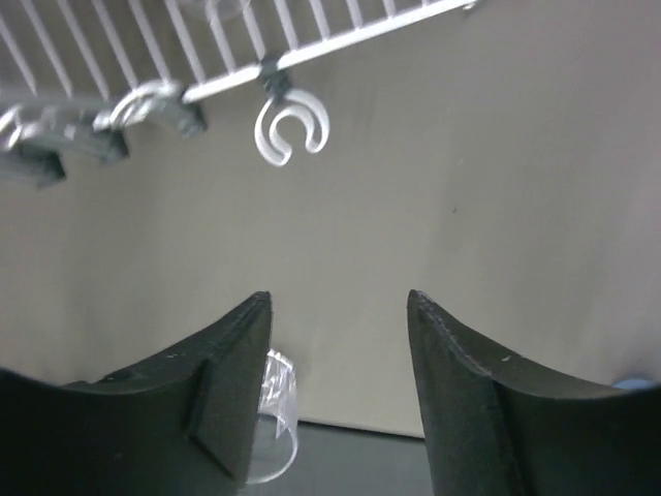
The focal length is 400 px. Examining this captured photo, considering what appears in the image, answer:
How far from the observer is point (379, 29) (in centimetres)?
25.9

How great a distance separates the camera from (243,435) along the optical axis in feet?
0.354

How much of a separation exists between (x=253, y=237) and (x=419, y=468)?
31.8 centimetres

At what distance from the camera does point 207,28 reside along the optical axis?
1.020 feet

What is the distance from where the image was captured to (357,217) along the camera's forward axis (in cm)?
36.6

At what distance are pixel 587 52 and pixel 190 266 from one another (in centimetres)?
38.7

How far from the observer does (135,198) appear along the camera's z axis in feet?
1.185

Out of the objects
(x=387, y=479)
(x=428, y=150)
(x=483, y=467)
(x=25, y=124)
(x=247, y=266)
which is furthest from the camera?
(x=387, y=479)

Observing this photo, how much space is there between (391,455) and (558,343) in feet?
0.702

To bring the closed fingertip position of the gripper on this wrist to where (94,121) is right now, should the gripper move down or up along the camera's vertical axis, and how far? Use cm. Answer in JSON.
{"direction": "up", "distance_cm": 10.1}

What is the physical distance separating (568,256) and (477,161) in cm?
12.9

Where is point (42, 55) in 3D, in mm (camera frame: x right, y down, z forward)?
(-235, -155, 320)

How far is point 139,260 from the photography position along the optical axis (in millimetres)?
379

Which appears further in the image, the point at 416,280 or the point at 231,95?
the point at 416,280

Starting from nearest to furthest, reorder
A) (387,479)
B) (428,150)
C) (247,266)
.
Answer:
(428,150) → (247,266) → (387,479)

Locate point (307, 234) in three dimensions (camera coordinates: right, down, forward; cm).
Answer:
(-2.6, -1.3, 37.0)

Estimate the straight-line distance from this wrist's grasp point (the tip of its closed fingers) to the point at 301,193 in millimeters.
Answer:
223

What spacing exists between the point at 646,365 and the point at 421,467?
0.849 ft

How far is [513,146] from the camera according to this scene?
345 mm

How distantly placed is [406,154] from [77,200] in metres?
0.297

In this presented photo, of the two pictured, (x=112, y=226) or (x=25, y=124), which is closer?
(x=25, y=124)

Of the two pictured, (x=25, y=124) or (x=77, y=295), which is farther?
(x=77, y=295)

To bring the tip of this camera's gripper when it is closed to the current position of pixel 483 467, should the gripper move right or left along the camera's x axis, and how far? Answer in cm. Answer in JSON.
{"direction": "right", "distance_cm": 2.6}

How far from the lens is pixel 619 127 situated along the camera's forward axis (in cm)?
34.0

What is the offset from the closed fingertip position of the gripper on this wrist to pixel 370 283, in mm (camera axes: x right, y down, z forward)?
(32, 14, 236)

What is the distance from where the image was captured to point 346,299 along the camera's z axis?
1.280ft

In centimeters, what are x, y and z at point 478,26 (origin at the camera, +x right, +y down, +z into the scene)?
(11.3, -17.7, 31.7)
